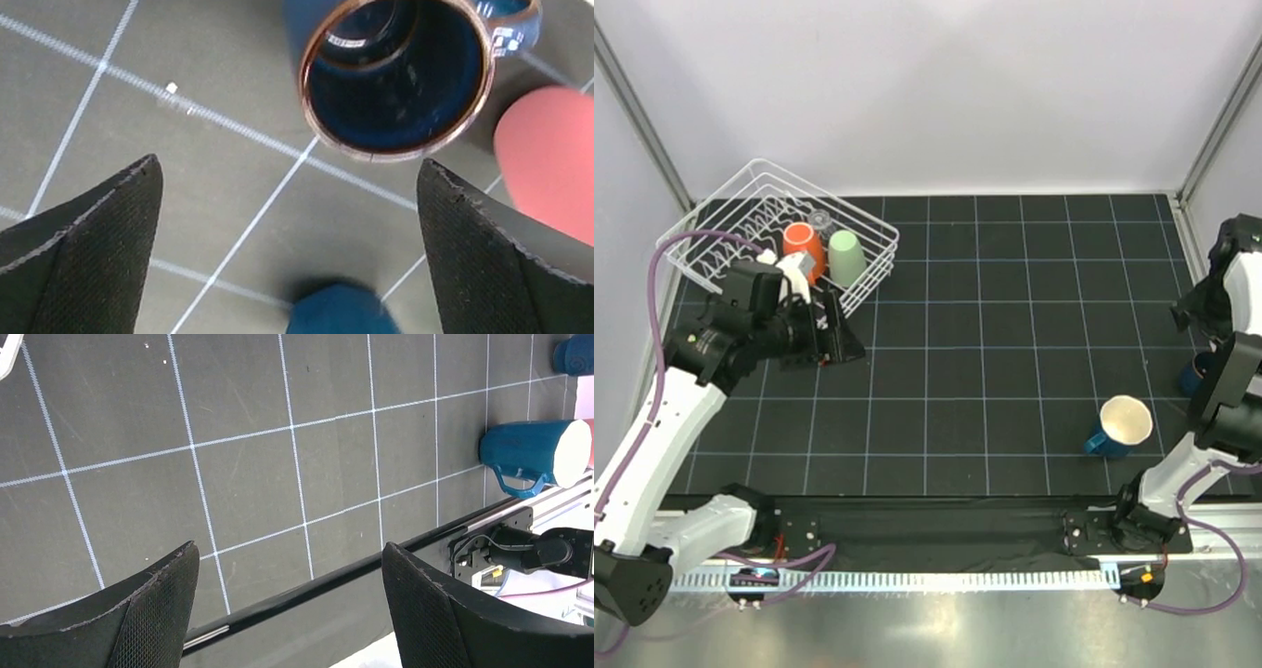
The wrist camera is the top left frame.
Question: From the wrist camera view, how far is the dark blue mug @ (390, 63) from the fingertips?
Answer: Straight-line range from the fingertips to the dark blue mug @ (390, 63): 0.096 m.

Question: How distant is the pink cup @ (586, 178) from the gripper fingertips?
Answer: From the fingertips, the distance to the pink cup @ (586, 178) comes to 0.131 m.

